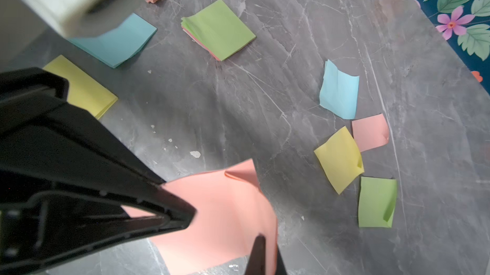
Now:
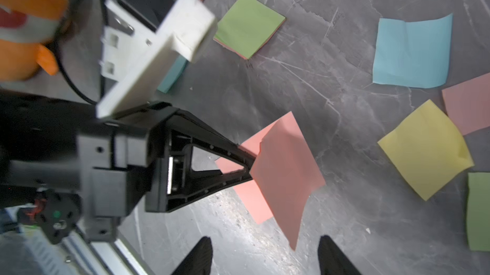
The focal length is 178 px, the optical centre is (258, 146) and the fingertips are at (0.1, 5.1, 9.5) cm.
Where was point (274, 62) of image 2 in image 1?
[242, 71]
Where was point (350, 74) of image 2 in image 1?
[299, 97]
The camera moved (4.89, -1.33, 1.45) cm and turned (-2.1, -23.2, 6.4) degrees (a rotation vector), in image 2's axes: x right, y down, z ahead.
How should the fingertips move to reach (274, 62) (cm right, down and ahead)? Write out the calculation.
In image 1: (242, 71)
Lens distortion: small
With the camera's turn undone = (242, 71) rotated by (2.1, 23.2, -6.4) degrees = (307, 58)
Shift in x = 307 - 274 = 33 px
Pixels from centre = 307 - 258 = 49 px
Depth = (focal length * move right - pixels from centre * move ahead) / shift = (178 * 4.89 - 49 * 1.45) / 33 = (870.42 - 71.05) / 33 = 799.37 / 33 = 24.2 cm
Right of the camera ~ 2.2 cm
Down from the camera ~ -10.6 cm
From the fingertips = (right, down, depth) - fingertips = (2.2, -10.6, 24.2) - (0.1, 5.1, 9.5) = (2.1, -15.7, 14.7) cm
Would closing now pinch that exact spot? no
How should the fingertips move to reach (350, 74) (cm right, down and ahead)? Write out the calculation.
In image 1: (299, 97)
Lens distortion: small
With the camera's turn undone = (299, 97) rotated by (2.1, 23.2, -6.4) degrees = (381, 69)
Shift in x = 381 - 350 = 31 px
Pixels from centre = 381 - 258 = 123 px
Depth = (focal length * move right - pixels from centre * move ahead) / shift = (178 * 4.89 - 123 * 1.45) / 31 = (870.42 - 178.35) / 31 = 692.07 / 31 = 22.3 cm
Right of the camera ~ 11.5 cm
Down from the camera ~ -8.4 cm
From the fingertips = (right, down, depth) - fingertips = (11.5, -8.4, 22.3) - (0.1, 5.1, 9.5) = (11.4, -13.5, 12.8) cm
Would closing now pinch that exact spot? no
